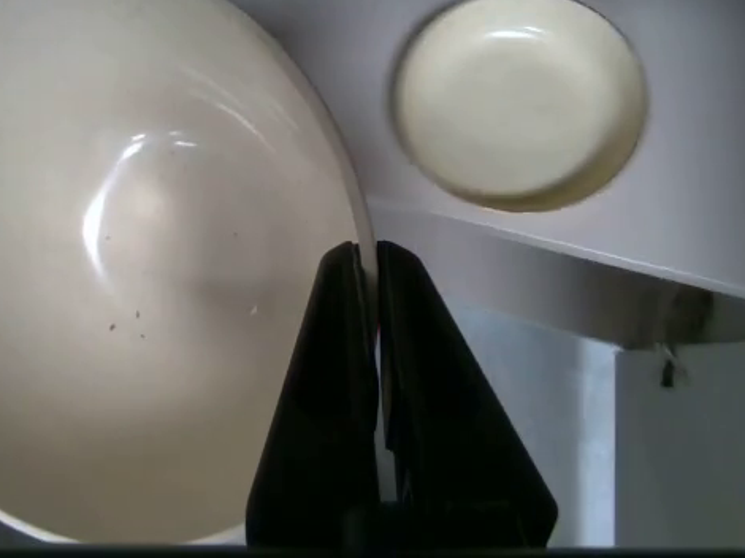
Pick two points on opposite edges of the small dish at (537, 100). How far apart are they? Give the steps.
Real size ~ 16.0 cm
Endpoints: (392, 100), (645, 100)
Apparent size = 645 - 392 = 253 px
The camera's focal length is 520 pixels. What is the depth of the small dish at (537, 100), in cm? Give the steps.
Depth = focal length * real size / apparent size = 520 * 16.0 / 253 = 32.9 cm
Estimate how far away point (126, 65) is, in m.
0.158
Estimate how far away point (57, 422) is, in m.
0.174
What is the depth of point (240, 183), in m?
0.171
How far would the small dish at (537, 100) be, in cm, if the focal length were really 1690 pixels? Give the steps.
Depth = focal length * real size / apparent size = 1690 * 16.0 / 253 = 106.9 cm
